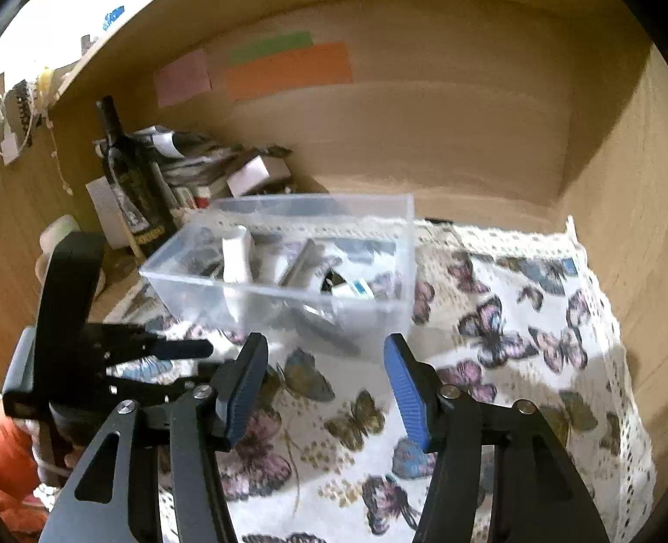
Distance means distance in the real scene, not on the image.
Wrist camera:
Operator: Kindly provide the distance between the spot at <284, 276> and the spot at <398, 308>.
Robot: About 15.7 cm, straight-line.
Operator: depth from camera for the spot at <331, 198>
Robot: 29.3 cm or so.
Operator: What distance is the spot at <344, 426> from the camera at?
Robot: It's 16.9 cm away.
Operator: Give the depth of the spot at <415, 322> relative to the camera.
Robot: That's 23.6 cm.
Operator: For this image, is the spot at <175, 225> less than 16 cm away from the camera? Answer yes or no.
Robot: No.
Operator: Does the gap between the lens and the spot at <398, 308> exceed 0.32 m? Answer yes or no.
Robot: No.
